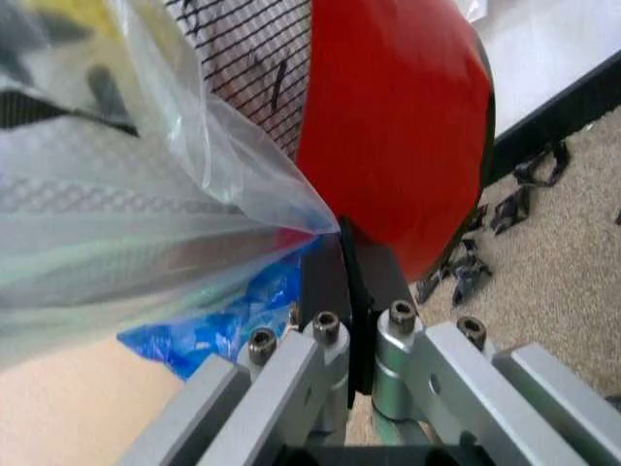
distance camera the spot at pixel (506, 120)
The spot at pixel (506, 120) sits about 44.3 cm away.
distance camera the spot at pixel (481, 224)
The spot at pixel (481, 224) sits about 47.4 cm away.
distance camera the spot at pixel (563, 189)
The spot at pixel (563, 189) sits about 38.8 cm away.
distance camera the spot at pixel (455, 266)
The spot at pixel (455, 266) sits about 47.3 cm away.
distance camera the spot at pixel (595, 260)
The spot at pixel (595, 260) sits about 32.4 cm away.
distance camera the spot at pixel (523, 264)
The spot at pixel (523, 264) sits about 38.7 cm away.
